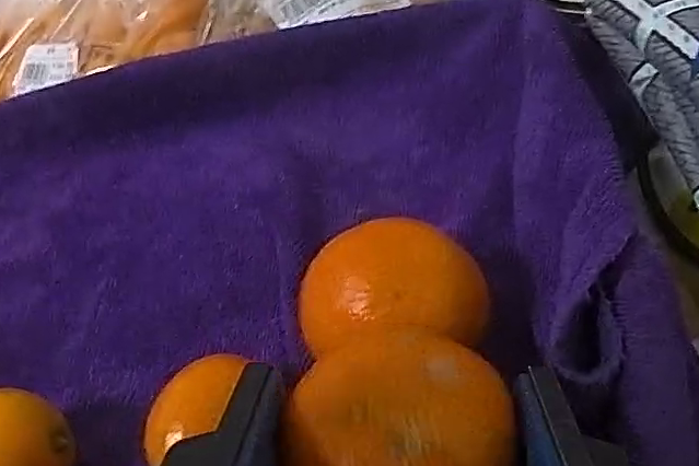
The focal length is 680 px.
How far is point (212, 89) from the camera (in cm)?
25.7
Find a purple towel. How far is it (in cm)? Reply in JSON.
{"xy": [70, 241], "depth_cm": 23.7}
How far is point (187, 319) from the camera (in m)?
0.196
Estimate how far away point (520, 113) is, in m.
0.200
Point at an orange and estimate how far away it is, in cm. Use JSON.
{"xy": [386, 270], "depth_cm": 14.4}
